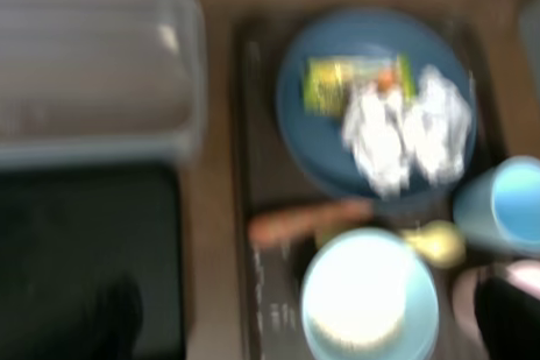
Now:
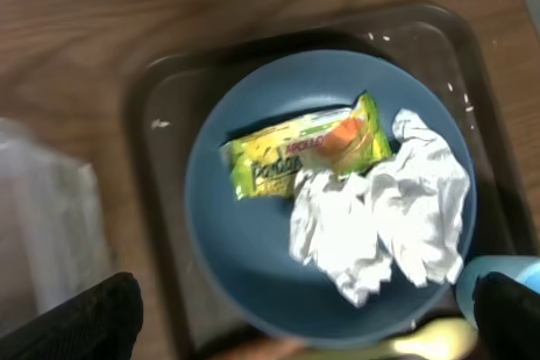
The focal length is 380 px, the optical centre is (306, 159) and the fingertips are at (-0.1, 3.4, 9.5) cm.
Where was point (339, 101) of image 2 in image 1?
[383, 53]
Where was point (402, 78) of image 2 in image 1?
[431, 42]
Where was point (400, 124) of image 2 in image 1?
[424, 77]
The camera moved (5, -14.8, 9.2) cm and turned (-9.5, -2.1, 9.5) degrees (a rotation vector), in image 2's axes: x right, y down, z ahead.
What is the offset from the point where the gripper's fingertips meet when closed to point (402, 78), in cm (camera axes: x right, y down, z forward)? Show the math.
Match in image 1: (431, 42)
Lens distortion: small
With the camera's turn undone = (431, 42) rotated by (9.5, 2.1, -9.5) degrees = (428, -56)
Disparity in y = -56 - 78 = -134 px
Pixels from centre = -56 - 159 = -215 px
Depth = (focal length × move down - pixels from centre × move ahead) / disparity = (380 × (-14.8) - (-215) × 9.2) / (-134) = (-5624 - (-1978)) / (-134) = -3646 / (-134) = 27.2 cm
Right of the camera = (x - centre x) × depth / focal length = (402 - 306) × 27.2 / 380 = 6.9 cm
Down from the camera = (y - centre y) × depth / focal length = (78 - 159) × 27.2 / 380 = -5.8 cm
Offset = (right, down, depth) - fingertips = (6.9, -5.8, 27.2) - (-0.1, 3.4, 9.5) = (7.0, -9.2, 17.7) cm
Between the fingers? no
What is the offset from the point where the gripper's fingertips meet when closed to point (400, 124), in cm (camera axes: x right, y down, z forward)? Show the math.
Match in image 1: (424, 77)
Lens distortion: small
With the camera's turn undone = (424, 77) rotated by (9.5, 2.1, -9.5) degrees = (425, -15)
Disparity in y = -15 - 124 = -139 px
Pixels from centre = -15 - 159 = -174 px
Depth = (focal length × move down - pixels from centre × move ahead) / disparity = (380 × (-14.8) - (-174) × 9.2) / (-139) = (-5624 - (-1600.8)) / (-139) = -4023.2 / (-139) = 28.9 cm
Right of the camera = (x - centre x) × depth / focal length = (400 - 306) × 28.9 / 380 = 7.1 cm
Down from the camera = (y - centre y) × depth / focal length = (124 - 159) × 28.9 / 380 = -2.7 cm
Offset = (right, down, depth) - fingertips = (7.1, -2.7, 28.9) - (-0.1, 3.4, 9.5) = (7.2, -6.1, 19.4) cm
Between the fingers? no
